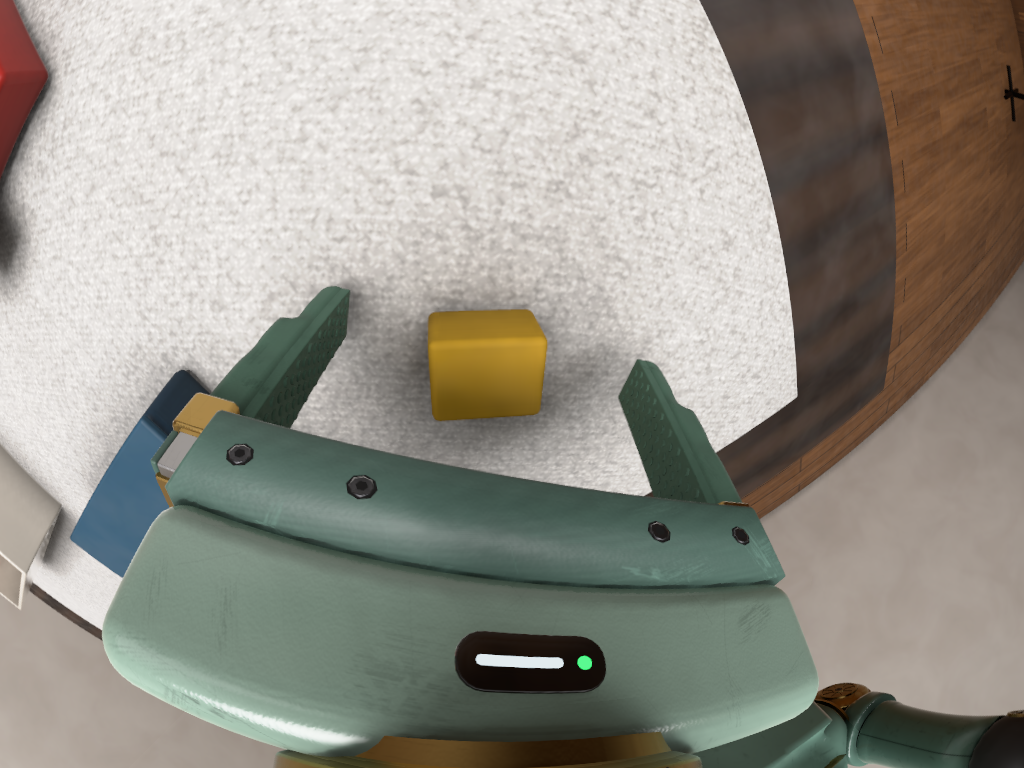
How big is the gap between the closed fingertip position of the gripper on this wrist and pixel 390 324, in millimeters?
46

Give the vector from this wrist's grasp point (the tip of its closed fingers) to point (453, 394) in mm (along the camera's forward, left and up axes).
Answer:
(1, 15, -18)

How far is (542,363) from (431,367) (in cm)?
4.1

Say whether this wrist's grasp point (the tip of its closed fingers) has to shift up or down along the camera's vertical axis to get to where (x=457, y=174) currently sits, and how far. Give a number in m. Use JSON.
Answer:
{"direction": "up", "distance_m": 0.062}

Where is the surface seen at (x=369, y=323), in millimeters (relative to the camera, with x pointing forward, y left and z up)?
(162, 59, 25)

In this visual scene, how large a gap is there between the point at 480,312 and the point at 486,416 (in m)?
0.042

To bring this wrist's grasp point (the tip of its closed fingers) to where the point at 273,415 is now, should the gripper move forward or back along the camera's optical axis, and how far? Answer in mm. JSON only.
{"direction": "back", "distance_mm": 65}

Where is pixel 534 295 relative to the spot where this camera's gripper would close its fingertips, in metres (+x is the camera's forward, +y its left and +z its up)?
(0.017, -0.016, 0.023)

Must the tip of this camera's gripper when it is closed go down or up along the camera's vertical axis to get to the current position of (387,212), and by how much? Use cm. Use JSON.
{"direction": "up", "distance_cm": 4.9}

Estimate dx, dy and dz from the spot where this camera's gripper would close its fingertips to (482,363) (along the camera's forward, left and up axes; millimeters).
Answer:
(-4, 4, -7)

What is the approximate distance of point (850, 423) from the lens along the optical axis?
165.4cm

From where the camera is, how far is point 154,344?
14.2 centimetres

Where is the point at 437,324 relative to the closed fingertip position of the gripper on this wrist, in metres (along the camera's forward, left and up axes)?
(0.001, 0.021, 0.008)

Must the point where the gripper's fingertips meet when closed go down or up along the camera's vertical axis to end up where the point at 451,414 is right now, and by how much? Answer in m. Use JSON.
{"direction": "down", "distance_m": 0.026}

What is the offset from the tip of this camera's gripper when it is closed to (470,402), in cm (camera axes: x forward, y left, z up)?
(0.5, 0.9, -2.1)

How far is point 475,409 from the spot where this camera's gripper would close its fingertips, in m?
0.026

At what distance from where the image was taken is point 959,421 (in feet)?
4.595

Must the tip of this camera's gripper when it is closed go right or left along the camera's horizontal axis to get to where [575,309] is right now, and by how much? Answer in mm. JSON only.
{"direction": "right", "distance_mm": 35}

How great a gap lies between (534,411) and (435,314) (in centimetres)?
5.6

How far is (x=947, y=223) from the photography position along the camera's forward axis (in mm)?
1051
